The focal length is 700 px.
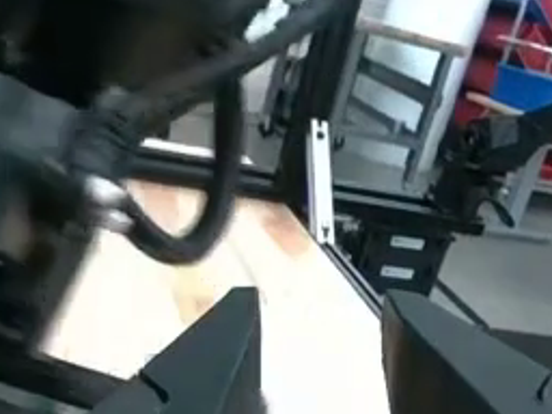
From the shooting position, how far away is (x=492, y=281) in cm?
332.4

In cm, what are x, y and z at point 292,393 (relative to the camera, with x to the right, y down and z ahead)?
(1.0, 12.0, 45.1)

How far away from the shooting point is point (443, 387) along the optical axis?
0.080 metres

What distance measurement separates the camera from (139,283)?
1.752 ft

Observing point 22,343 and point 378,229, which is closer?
point 22,343

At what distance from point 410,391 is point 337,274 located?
57.2cm

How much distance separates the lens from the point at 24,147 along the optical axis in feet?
0.471

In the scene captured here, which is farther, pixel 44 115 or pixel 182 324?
pixel 182 324

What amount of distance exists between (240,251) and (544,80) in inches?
139.21

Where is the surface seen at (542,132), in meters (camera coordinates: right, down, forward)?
(0.314, -0.088, 0.832)

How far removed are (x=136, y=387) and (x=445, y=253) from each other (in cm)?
87.1

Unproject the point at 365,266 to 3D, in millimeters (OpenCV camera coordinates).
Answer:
(111, 74, 877)

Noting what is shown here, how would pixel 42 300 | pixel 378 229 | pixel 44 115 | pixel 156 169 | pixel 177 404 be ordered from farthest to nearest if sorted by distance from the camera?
pixel 378 229
pixel 156 169
pixel 42 300
pixel 44 115
pixel 177 404

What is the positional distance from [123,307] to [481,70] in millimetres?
4033

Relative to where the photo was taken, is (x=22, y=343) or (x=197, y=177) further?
(x=197, y=177)

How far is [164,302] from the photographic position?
0.515 m

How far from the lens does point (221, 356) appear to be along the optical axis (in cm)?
8.0

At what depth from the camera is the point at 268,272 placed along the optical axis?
62.2cm

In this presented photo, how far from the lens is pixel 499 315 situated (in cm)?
297.8

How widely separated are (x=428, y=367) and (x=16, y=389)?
0.380ft

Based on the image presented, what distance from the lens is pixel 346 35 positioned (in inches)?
30.40

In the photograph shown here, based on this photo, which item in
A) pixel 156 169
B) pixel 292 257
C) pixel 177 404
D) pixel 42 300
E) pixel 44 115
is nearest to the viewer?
pixel 177 404
